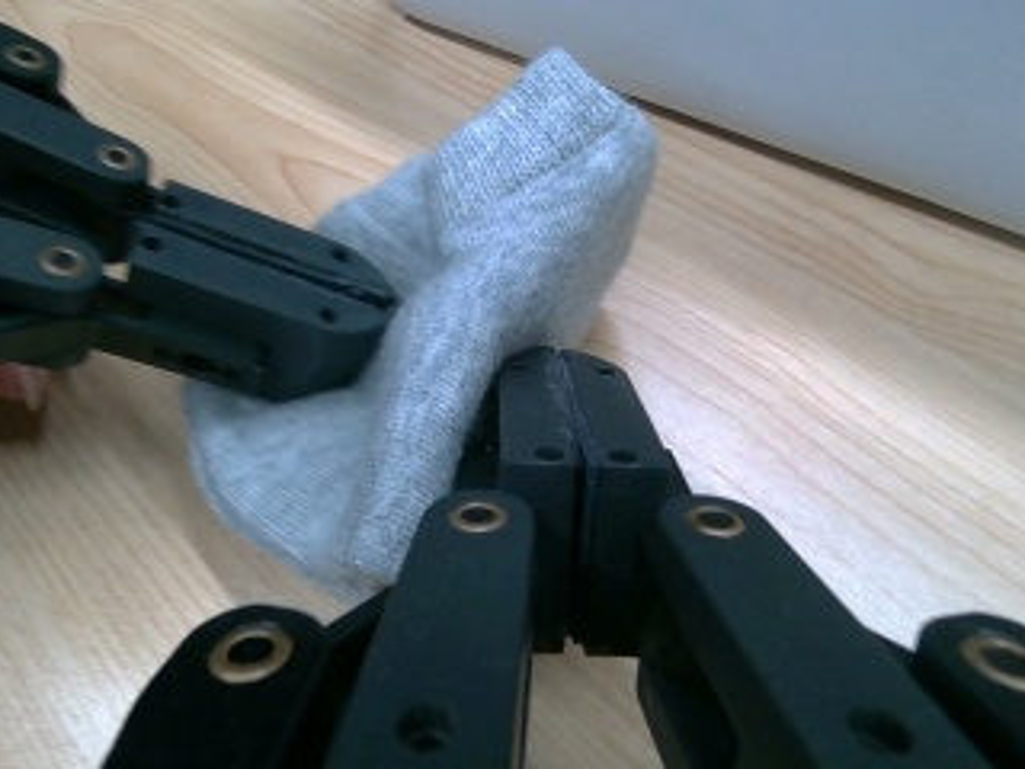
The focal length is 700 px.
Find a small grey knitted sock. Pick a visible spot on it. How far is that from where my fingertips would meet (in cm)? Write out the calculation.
Where the fingertips would meet: pixel (553, 424), depth ≈ 11.2 cm
Small grey knitted sock: pixel (491, 229), depth ≈ 9.0 cm
Forward = object depth - fingertip depth = 9.0 - 11.2 = -2.2 cm
Right of the fingertips ≈ -1.0 cm
Down from the fingertips ≈ -2.6 cm
Total distance = sqrt(forward^2 + right^2 + down^2) = sqrt((-2.2)^2 + (-1.0)^2 + (-2.6)^2) = 3.5 cm
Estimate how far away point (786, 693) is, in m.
0.048
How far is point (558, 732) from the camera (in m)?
0.101
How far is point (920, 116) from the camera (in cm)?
13.3
